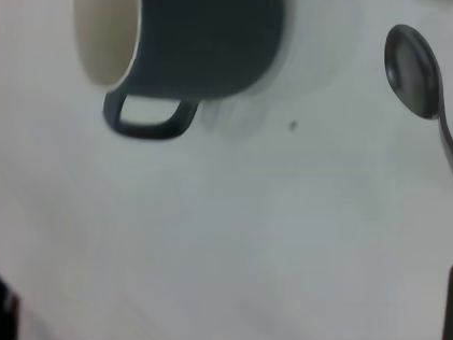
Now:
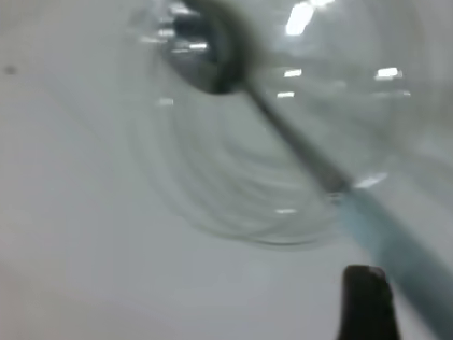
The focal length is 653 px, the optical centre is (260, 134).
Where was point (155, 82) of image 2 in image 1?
[417, 136]
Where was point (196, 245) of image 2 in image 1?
[441, 260]
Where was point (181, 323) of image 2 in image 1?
[423, 320]
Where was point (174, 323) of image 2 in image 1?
[418, 320]
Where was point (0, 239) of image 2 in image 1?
[269, 250]
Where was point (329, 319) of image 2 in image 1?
out of view
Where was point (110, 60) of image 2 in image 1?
[380, 120]
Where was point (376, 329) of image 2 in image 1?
on the gripper
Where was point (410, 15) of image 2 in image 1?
out of view
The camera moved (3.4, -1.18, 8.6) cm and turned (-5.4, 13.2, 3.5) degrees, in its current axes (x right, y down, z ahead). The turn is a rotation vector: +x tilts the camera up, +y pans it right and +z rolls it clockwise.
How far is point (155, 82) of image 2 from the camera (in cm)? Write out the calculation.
Same point in image 1: (417, 136)
Lens distortion: small
Without the rotation = (417, 136) rotated by (5.4, -13.2, -3.5) degrees = (262, 70)
Parallax in x = 262 − 155 = 107 px
Pixels from centre = 262 − 260 = 2 px
Depth = (focal length × move right − pixels from centre × move ahead) / parallax = (653 × 3.4 − 2 × 8.6) / 107 = (2220.2 − 17.2) / 107 = 2203 / 107 = 20.6 cm
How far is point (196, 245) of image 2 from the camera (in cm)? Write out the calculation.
Same point in image 1: (441, 260)
Lens distortion: small
Without the rotation = (441, 260) rotated by (5.4, -13.2, -3.5) degrees = (290, 187)
Parallax in x = 290 − 196 = 94 px
Pixels from centre = 290 − 260 = 30 px
Depth = (focal length × move right − pixels from centre × move ahead) / parallax = (653 × 3.4 − 30 × 8.6) / 94 = (2220.2 − 258) / 94 = 1962.2 / 94 = 20.9 cm
